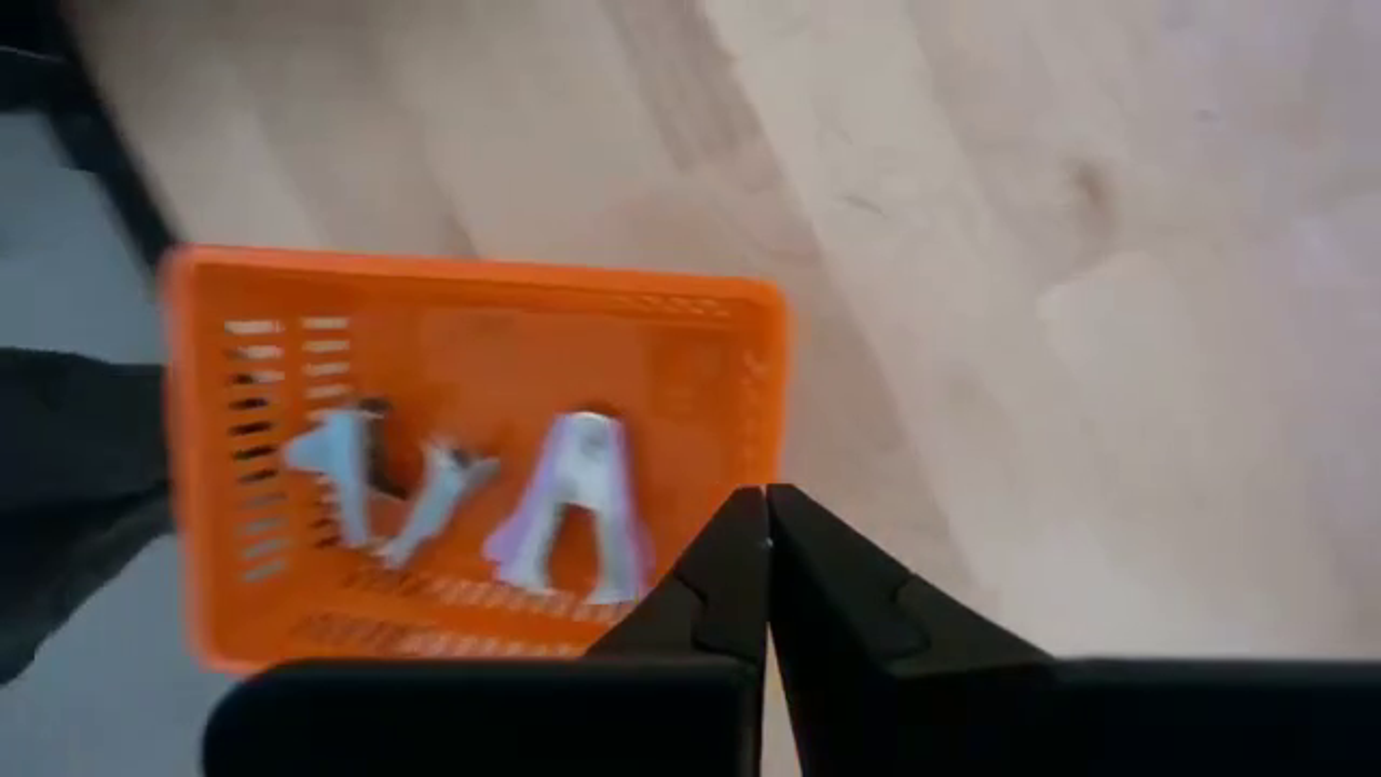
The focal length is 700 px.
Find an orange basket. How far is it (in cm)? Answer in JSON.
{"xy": [490, 344], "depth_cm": 21.9}
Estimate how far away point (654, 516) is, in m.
0.220
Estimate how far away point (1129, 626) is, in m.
0.206
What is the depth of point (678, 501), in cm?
21.8
